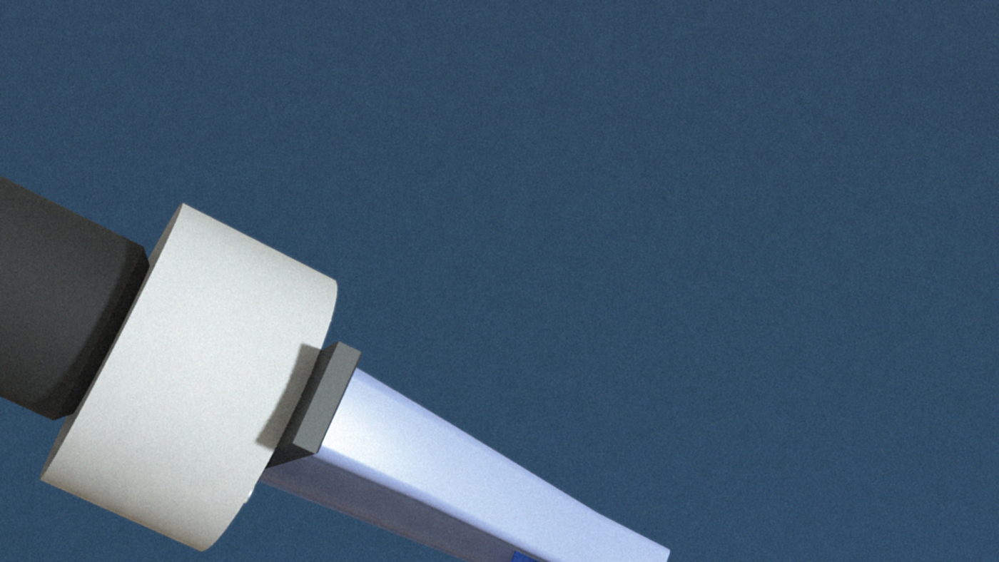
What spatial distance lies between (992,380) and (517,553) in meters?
2.141

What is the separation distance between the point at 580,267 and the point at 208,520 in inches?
93.93

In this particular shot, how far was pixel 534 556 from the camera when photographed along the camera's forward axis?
0.321 metres

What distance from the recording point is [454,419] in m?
2.233

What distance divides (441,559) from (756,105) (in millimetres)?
1789

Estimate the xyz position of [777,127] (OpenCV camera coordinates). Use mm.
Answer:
(622, -344, 3287)

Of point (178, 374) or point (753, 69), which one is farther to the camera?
point (753, 69)

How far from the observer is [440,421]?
308 millimetres

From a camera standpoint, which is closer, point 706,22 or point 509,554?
point 509,554

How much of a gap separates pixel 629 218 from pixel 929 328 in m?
0.635

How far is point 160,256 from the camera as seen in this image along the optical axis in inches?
11.72

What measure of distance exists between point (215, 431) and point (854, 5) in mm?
4013

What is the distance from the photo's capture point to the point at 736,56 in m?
3.698

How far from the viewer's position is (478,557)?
1.188ft

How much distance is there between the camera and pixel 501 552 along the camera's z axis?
364 mm

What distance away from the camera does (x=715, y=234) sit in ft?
9.207

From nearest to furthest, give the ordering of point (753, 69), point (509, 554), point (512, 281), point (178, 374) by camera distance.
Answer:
point (178, 374) < point (509, 554) < point (512, 281) < point (753, 69)

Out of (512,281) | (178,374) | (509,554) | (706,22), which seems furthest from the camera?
(706,22)

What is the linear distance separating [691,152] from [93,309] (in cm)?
291.2

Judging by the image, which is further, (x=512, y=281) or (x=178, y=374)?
(x=512, y=281)

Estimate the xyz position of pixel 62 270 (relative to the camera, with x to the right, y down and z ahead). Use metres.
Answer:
(-0.089, -0.002, 0.300)

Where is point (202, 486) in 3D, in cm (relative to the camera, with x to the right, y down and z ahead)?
(-6.1, 4.2, 29.9)

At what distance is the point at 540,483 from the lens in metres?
0.320
